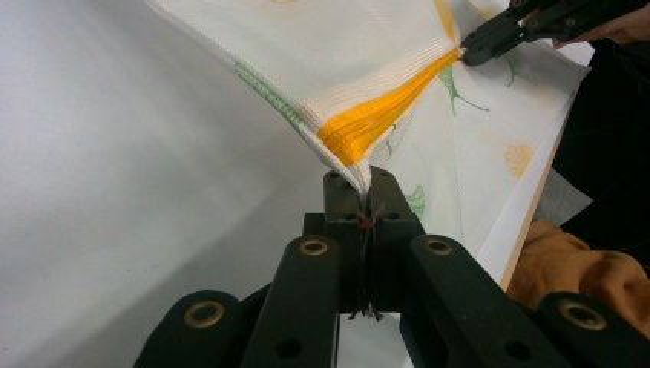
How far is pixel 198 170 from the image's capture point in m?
0.132

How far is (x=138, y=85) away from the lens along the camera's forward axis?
0.137 m

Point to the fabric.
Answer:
[345, 54]

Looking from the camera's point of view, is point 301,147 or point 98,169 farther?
point 301,147

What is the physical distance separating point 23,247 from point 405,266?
11.0cm

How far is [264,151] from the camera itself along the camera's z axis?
0.493ft

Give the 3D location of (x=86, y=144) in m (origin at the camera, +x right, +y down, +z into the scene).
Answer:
(-0.085, -0.014, 0.118)

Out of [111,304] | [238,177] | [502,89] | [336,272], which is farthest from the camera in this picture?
[502,89]

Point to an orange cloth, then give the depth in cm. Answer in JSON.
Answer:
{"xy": [567, 261], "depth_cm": 28.4}

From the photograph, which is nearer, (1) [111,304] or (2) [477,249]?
(1) [111,304]

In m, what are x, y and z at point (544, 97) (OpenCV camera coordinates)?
(0.208, -0.082, 0.312)

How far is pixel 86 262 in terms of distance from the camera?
0.103 metres

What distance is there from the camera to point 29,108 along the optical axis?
0.115 m

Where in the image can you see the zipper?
(384, 115)

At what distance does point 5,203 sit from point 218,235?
0.063m

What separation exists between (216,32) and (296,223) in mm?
103

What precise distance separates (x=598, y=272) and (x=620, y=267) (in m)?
0.017

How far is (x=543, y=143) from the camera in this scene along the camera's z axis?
273 millimetres

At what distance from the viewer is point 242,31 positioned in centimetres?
17.4

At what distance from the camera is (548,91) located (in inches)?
12.63
